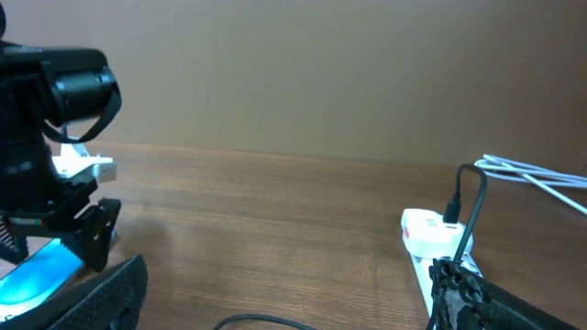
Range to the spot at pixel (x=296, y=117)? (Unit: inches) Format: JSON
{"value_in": 24}
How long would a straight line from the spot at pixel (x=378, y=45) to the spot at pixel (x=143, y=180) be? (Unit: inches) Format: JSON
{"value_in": 19}
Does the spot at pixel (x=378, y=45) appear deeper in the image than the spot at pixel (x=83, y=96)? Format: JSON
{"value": true}
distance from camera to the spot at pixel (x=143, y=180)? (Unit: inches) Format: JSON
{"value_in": 21}
